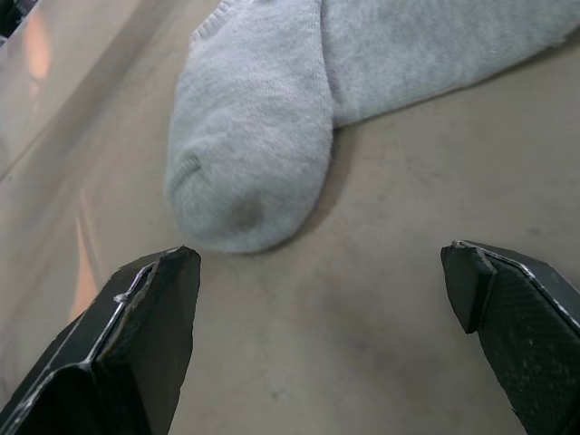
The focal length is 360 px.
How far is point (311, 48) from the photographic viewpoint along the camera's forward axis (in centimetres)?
14.1

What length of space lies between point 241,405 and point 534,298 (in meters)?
0.10

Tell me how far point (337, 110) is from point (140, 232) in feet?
0.39

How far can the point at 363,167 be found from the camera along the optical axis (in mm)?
127

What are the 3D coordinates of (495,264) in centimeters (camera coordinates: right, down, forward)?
(4.5, 1.1, 7.7)

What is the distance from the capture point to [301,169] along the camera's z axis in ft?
0.42

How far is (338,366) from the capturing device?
10.7 cm

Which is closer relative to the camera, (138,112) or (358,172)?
(358,172)

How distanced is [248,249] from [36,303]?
0.17 metres

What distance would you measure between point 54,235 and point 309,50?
20.5 cm

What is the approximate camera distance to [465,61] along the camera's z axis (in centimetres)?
11.9

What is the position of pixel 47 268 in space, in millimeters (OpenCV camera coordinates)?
(-154, 33, 224)

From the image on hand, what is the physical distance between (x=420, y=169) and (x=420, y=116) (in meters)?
0.02

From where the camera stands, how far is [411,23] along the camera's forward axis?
0.429ft

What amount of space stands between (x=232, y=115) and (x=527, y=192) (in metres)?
0.10

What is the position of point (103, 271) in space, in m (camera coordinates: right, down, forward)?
(-0.100, 0.030, 0.190)

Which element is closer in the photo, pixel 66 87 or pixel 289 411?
pixel 289 411

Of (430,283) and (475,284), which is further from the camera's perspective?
(430,283)

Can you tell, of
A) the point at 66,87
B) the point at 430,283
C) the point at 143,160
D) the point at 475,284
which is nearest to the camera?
the point at 475,284

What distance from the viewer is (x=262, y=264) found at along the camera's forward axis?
0.14 metres

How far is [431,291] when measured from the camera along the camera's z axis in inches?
3.95

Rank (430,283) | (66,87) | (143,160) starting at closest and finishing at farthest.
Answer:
(430,283)
(143,160)
(66,87)

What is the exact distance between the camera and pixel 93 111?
272 millimetres
